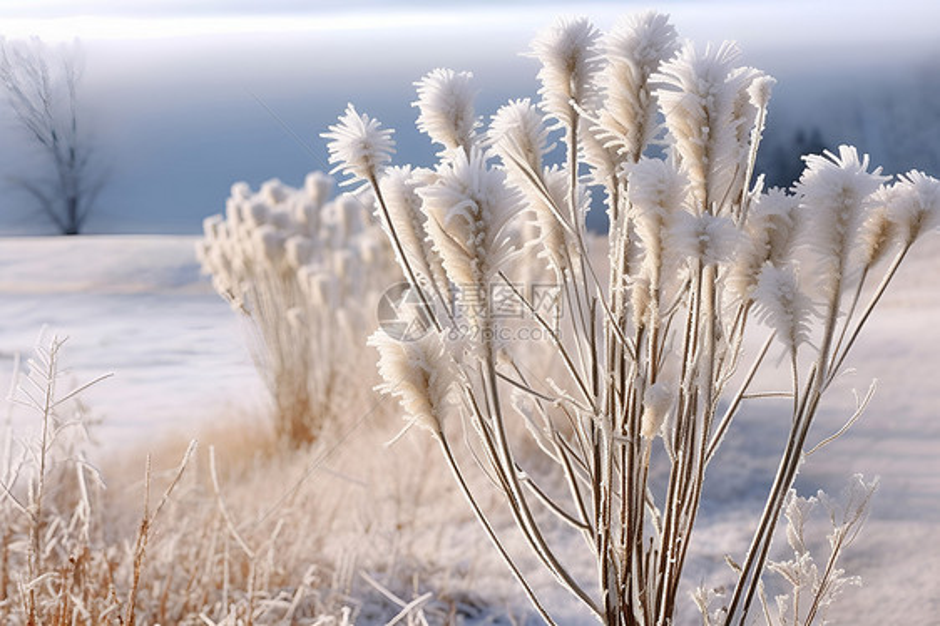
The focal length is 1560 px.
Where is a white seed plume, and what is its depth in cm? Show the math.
Position in the image: (706, 116)
Endpoints: (693, 46), (713, 210)
Apparent size = sqrt((713 - 693)^2 + (210 - 46)^2) = 165 px
Physical size: about 9.0 cm
Depth = focal length * physical size / apparent size = 1560 * 9.0 / 165 = 85.1 cm
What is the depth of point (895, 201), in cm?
90.9
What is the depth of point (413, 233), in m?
0.927
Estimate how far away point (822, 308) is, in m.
0.903
